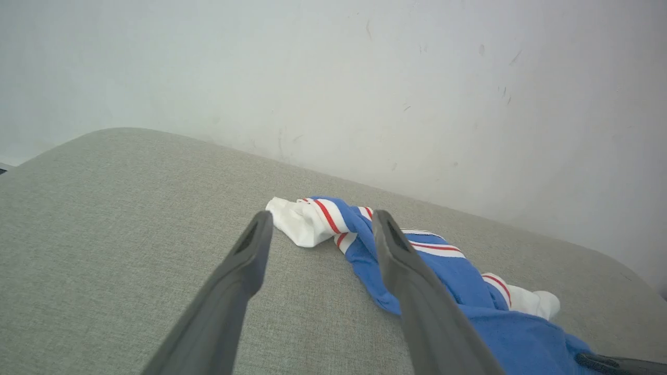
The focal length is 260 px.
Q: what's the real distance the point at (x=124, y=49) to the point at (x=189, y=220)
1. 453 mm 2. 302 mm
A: 1
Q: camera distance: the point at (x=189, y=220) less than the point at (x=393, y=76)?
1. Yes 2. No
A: 1
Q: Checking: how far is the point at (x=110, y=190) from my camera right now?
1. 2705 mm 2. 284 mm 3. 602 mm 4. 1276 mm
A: 2
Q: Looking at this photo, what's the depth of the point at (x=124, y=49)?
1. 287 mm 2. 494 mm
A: 2
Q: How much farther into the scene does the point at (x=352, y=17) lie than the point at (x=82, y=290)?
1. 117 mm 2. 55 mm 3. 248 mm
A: 3
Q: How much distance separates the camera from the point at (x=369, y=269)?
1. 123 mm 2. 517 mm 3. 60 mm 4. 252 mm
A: 4
